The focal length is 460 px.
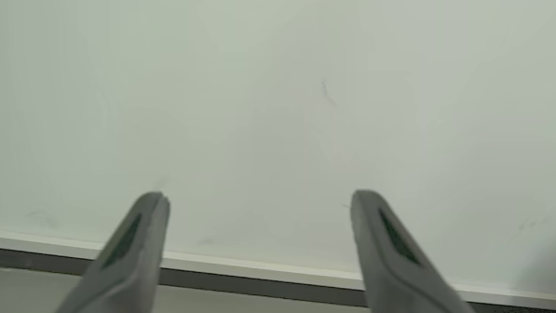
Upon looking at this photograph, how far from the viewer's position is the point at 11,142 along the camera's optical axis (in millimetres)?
614

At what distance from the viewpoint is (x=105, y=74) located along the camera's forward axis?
1.888 feet

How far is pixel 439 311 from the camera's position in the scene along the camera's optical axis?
2.91 inches

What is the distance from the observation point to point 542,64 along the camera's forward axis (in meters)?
0.60

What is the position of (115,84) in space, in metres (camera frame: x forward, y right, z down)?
(0.582, -0.212, -0.095)

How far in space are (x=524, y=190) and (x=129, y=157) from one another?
0.58 m

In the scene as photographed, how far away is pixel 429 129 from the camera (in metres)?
0.63

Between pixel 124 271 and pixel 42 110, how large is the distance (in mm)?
597

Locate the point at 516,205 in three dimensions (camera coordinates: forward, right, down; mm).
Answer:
(704, 360, 74)

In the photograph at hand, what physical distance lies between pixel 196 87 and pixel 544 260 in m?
0.63

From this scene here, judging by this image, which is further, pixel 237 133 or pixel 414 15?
pixel 237 133

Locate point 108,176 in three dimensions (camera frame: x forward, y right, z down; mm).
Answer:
(647, -247, 29)

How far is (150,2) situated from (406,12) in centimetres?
30.6

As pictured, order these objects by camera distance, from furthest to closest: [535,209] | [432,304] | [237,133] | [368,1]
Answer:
[535,209], [237,133], [368,1], [432,304]

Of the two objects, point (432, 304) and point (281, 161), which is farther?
point (281, 161)

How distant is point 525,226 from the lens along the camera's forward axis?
0.72m

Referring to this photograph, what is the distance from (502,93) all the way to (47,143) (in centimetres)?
62.1

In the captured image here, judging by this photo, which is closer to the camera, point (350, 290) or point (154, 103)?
point (154, 103)

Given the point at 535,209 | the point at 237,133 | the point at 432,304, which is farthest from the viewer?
the point at 535,209

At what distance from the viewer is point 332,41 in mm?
569

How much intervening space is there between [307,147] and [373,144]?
0.09 m

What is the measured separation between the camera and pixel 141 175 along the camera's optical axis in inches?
25.57

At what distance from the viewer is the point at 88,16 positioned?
0.54 metres
